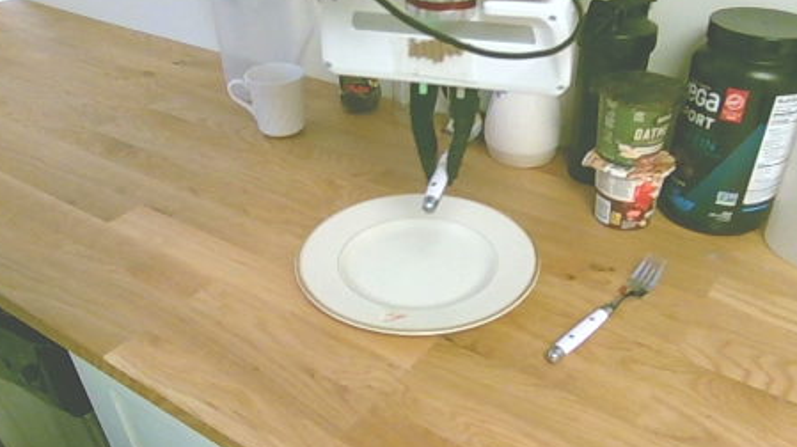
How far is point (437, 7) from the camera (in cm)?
50.6
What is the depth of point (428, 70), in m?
0.553
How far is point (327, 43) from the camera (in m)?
0.559
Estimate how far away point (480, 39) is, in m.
0.527
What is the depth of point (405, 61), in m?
0.553
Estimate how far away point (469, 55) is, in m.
0.537
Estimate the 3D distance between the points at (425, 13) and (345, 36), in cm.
6.8
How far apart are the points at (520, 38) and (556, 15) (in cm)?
3.5
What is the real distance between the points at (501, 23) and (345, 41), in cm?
12.5
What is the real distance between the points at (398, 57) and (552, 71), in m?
0.121
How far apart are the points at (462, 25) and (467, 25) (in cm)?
0.4
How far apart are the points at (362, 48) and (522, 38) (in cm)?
12.7
